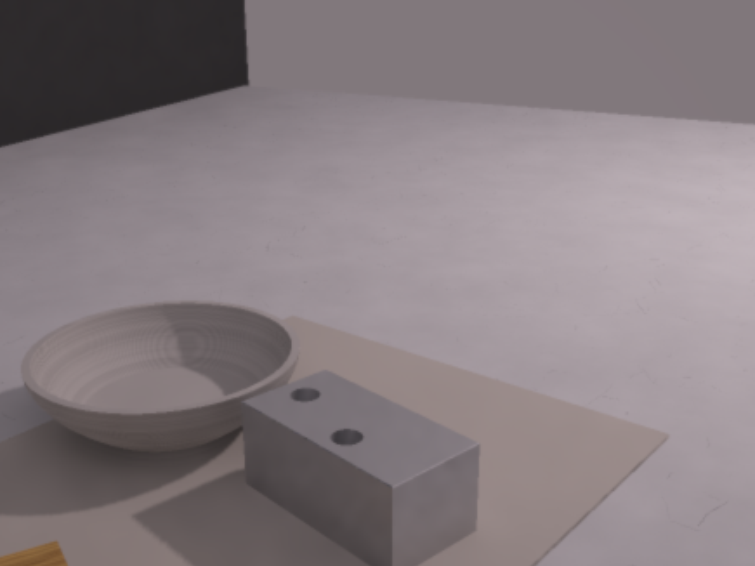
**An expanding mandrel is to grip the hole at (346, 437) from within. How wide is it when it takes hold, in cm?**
1.5

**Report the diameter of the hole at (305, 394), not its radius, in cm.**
1.5

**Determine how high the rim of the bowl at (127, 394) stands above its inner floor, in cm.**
3.3

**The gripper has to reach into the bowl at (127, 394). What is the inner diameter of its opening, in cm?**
14.1

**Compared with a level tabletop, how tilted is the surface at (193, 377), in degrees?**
0

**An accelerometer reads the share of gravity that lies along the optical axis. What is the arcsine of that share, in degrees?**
20

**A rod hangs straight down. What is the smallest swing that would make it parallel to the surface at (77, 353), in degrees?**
34

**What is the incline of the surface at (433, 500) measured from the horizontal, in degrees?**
90

